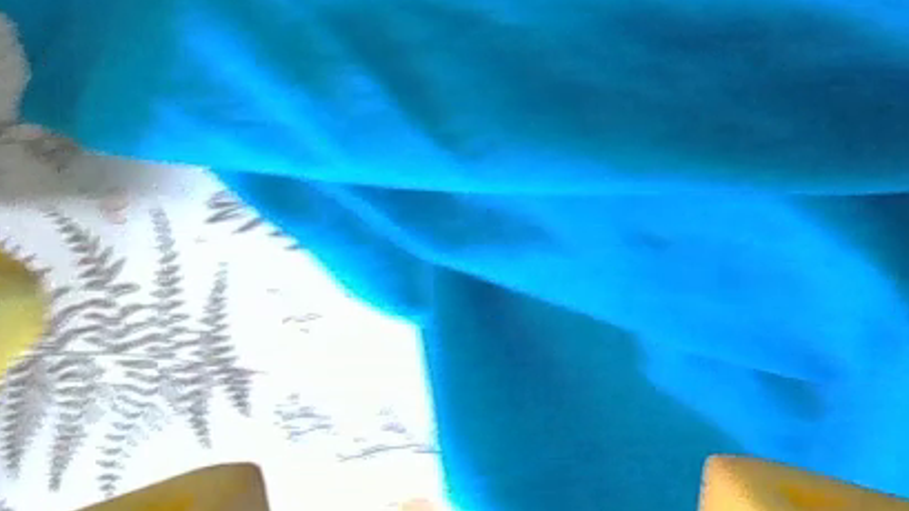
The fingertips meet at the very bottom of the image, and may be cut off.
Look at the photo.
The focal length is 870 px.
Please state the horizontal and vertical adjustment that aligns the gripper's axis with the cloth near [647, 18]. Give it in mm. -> Go 27 millimetres to the right and 35 millimetres up.
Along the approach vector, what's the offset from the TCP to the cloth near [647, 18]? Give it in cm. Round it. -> It's 7 centimetres.
